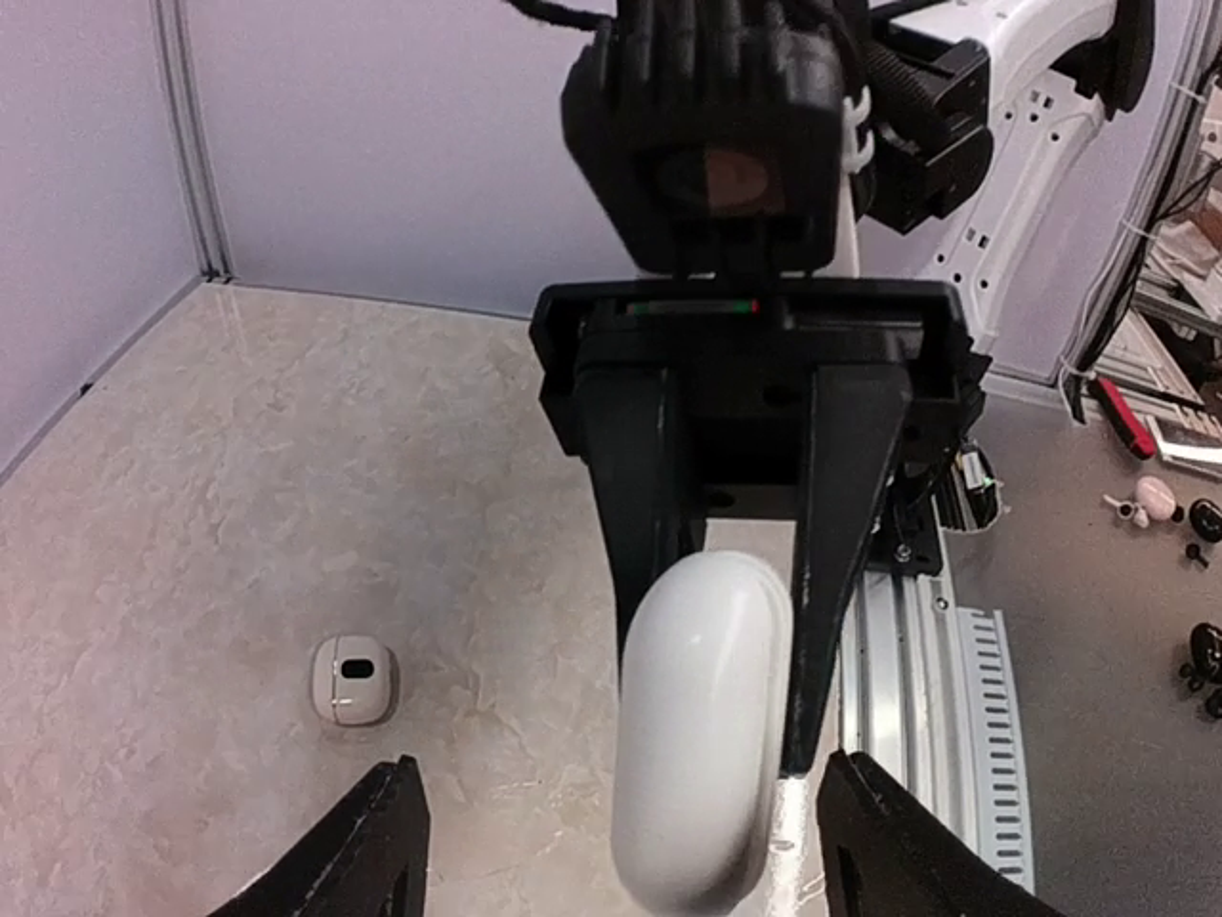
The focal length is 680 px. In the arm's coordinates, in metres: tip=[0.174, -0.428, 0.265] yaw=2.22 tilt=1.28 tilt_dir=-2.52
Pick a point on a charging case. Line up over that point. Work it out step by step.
Charging case: pixel (358, 681)
Spot straight below the gripper: (621, 793)
Gap right in the image ≈ -0.129 m
Gap up in the image ≈ 0.137 m
Image right, in the arm's axes = (cos(yaw), sin(yaw)) = (cos(2.22), sin(2.22)) = (-0.605, 0.797)
Image up, in the arm's axes = (-sin(yaw), cos(yaw)) = (-0.797, -0.605)
Move = gap right · image right + gap up · image up = -0.129 · (-0.605, 0.797) + 0.137 · (-0.797, -0.605) = (-0.031, -0.186) m
New position = tip + move = (0.174, -0.428) + (-0.031, -0.186) = (0.143, -0.614) m
Length of the move = √((-0.031)² + (-0.186)²) = 0.189 m
Already lined up (within 0.02 m)? 0.189 ≥ 0.02, so no
